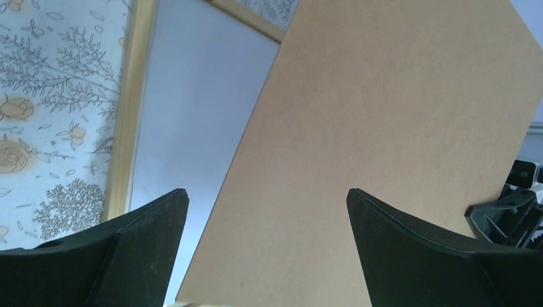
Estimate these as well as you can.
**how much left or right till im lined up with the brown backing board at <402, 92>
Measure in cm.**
right by 11.1 centimeters

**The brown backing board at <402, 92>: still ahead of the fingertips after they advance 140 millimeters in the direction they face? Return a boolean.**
false

